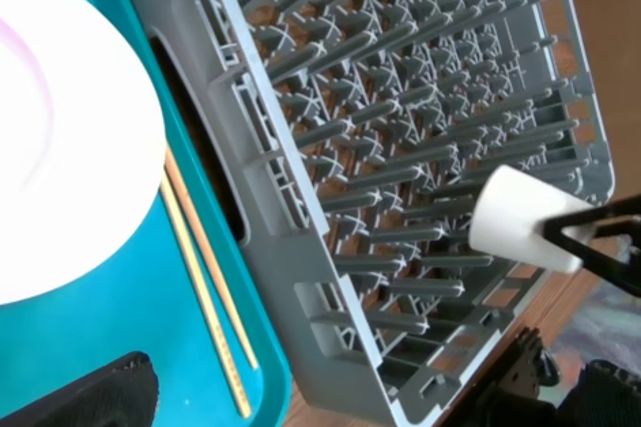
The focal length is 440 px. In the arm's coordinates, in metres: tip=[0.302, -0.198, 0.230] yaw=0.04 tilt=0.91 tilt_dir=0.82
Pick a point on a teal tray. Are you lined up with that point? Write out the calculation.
Teal tray: pixel (11, 350)
Spot straight below the gripper: (104, 308)
Error right in the picture ≈ -0.043 m
Error up in the picture ≈ -0.021 m
Picture right, in the arm's axes = (cos(yaw), sin(yaw)) = (cos(0.04), sin(0.04)) = (0.999, 0.040)
Picture up, in the arm's axes = (-sin(yaw), cos(yaw)) = (-0.040, 0.999)
Move = error right × picture right + error up × picture up = -0.043 × (0.999, 0.040) + (-0.021) × (-0.040, 0.999) = (-0.042, -0.023) m
New position = tip + move = (0.302, -0.198) + (-0.042, -0.023) = (0.260, -0.221) m
Distance to move = √((-0.042)² + (-0.023)²) = 0.048 m
Lined up (within 0.02 m)? 0.048 ≥ 0.02, so no
